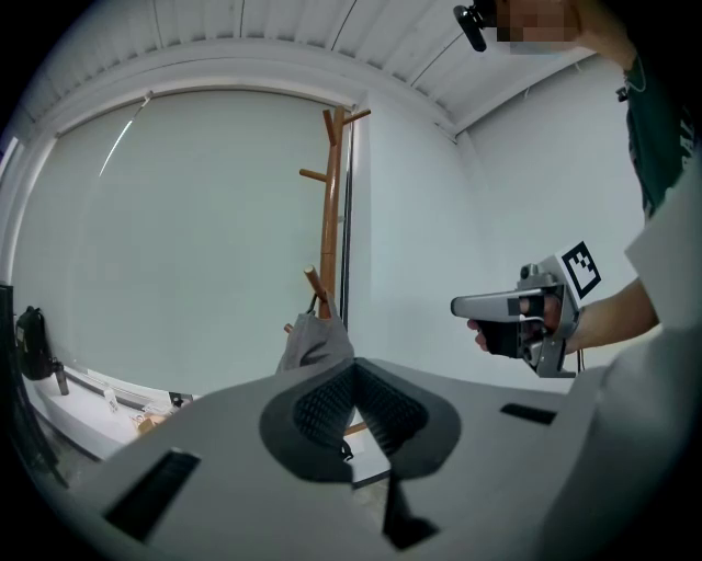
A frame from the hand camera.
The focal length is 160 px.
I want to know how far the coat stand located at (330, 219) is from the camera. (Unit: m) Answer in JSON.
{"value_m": 0.322}
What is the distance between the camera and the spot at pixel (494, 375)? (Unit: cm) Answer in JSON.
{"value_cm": 87.7}
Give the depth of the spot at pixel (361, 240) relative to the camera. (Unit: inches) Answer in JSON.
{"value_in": 29.7}
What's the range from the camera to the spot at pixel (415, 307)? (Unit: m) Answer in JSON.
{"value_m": 0.759}
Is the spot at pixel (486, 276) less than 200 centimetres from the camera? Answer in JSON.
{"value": true}
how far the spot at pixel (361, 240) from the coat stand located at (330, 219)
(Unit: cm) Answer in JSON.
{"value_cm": 44.5}
